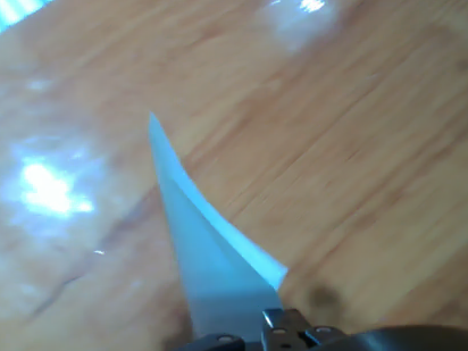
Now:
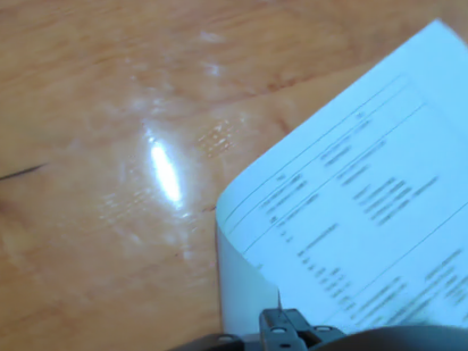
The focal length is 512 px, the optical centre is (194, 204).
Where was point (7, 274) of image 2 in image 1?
out of view
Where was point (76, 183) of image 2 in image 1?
out of view
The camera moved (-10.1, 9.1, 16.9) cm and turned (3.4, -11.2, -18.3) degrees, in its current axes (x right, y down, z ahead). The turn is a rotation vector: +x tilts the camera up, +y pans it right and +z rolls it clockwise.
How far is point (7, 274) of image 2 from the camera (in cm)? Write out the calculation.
Same point in image 1: out of view, so can't triangulate
Depth by eye ≈ 30.6 cm
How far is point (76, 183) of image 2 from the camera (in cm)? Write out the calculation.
Same point in image 1: out of view, so can't triangulate
Depth by eye ≈ 31.2 cm
